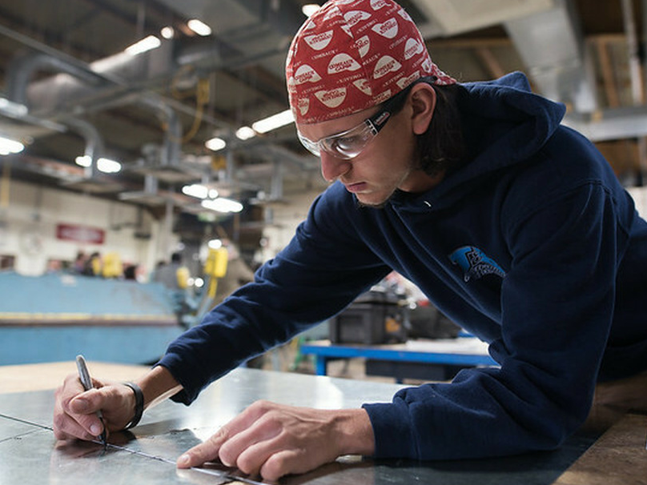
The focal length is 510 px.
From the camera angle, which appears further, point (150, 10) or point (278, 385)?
point (150, 10)

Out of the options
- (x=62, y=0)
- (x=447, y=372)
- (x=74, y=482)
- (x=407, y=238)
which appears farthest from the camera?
(x=62, y=0)

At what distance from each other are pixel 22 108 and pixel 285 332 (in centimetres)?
453

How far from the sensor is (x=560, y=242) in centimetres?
71

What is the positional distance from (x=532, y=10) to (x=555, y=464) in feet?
10.0

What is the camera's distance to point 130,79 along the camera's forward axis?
4893mm

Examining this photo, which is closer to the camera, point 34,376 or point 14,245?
point 34,376

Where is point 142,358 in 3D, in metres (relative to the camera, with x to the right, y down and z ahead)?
(-1.82, 1.17, 5.12)

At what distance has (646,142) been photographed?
8.38 m

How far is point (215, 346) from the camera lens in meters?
1.04

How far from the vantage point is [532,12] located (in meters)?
3.13

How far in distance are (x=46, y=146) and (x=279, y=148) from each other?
21.4ft

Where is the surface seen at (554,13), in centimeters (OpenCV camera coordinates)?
(151, -150, 339)

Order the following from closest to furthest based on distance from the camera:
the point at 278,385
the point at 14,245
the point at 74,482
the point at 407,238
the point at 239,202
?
the point at 74,482, the point at 407,238, the point at 278,385, the point at 239,202, the point at 14,245

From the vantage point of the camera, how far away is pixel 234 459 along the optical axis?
635mm

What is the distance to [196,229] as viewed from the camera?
12.4 metres

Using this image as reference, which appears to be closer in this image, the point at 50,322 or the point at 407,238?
the point at 407,238

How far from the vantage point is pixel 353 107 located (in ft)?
2.82

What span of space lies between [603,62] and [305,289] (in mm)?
6149

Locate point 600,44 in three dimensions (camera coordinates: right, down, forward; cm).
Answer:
(285, -204, 537)

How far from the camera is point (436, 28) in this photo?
357 centimetres

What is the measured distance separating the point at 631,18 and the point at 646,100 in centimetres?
335

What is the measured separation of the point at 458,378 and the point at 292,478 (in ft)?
1.05
